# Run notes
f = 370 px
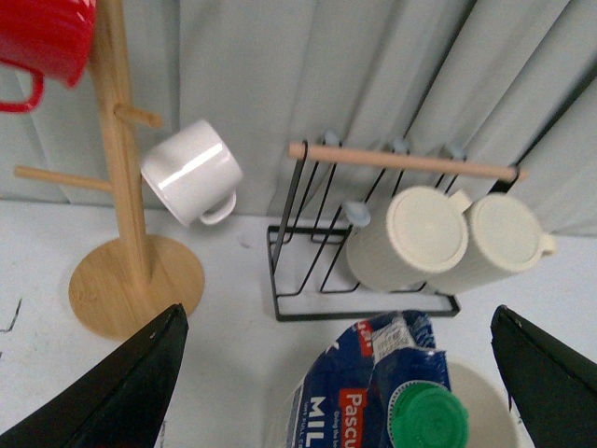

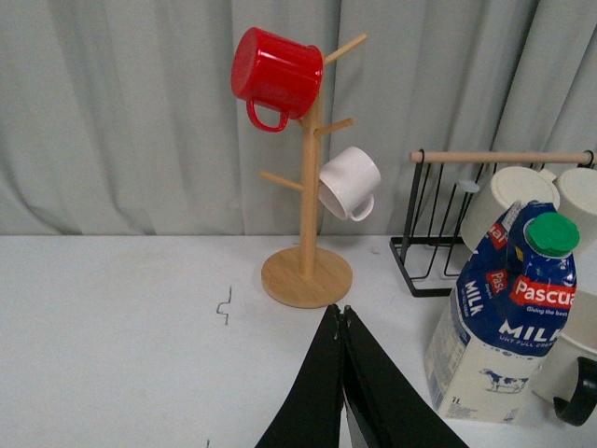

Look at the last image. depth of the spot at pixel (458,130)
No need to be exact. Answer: approximately 507 millimeters
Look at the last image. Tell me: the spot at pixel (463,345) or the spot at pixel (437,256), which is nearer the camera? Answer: the spot at pixel (463,345)
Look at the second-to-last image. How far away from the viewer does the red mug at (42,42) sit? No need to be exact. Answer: approximately 172 millimeters
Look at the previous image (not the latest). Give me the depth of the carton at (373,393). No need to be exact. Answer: approximately 189 millimeters
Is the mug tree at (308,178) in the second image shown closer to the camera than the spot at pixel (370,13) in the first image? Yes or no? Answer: no
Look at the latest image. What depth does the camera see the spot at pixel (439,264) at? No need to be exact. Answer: approximately 551 millimeters
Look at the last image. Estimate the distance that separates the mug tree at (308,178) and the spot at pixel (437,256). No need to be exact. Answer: approximately 263 millimeters
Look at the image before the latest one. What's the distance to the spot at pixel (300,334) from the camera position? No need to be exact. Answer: approximately 392 millimeters
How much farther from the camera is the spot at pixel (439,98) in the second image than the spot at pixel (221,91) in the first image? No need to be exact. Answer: 170 millimeters
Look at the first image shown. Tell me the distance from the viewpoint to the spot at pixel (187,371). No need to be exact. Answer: approximately 340 millimeters
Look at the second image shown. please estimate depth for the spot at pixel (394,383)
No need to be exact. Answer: approximately 71 millimeters
